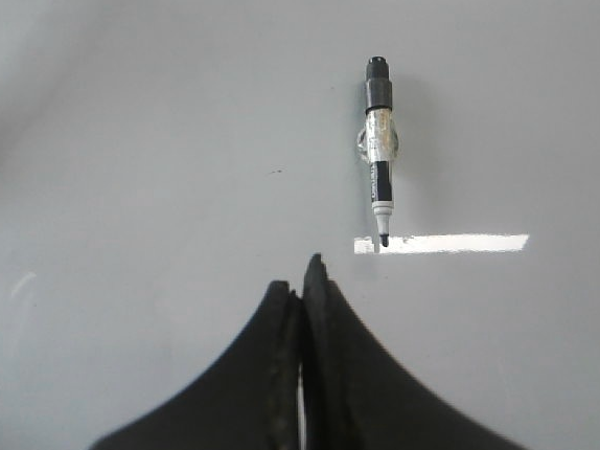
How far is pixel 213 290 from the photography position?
36.6 centimetres

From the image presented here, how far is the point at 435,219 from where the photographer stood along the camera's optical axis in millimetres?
364

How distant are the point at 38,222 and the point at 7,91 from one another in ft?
0.353

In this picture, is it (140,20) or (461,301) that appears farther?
(140,20)

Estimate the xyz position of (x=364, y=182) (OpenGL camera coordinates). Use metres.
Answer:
(0.047, 0.031, -0.370)

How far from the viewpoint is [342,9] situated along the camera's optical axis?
0.389m

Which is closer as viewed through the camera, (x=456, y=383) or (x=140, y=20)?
(x=456, y=383)

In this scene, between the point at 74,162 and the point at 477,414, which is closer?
the point at 477,414

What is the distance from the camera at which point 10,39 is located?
0.403 m

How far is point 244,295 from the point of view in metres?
0.365

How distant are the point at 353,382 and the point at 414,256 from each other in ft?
0.962

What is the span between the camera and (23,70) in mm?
398

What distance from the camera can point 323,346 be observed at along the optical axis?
9.5 cm

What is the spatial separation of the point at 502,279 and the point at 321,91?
187 millimetres

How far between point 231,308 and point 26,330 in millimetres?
145

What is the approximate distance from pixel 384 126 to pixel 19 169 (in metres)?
0.271

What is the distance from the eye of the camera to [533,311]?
353 mm

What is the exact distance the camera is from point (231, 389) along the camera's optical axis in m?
0.074

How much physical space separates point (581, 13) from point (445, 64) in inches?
4.30

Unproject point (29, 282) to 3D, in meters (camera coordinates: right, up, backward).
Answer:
(-0.193, -0.040, -0.374)

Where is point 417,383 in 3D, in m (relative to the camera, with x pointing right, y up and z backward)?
(0.018, -0.024, -0.080)
